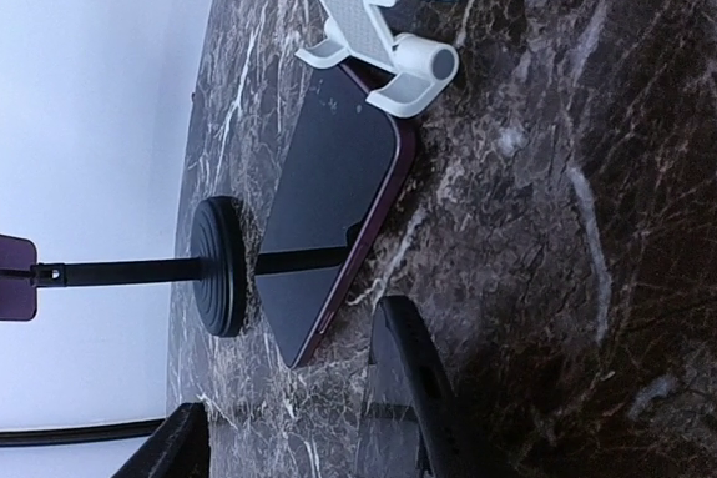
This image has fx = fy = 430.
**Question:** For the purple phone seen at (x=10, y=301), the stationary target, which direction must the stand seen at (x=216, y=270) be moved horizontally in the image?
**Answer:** Left.

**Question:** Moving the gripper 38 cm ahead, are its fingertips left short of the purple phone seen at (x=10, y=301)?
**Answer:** No.

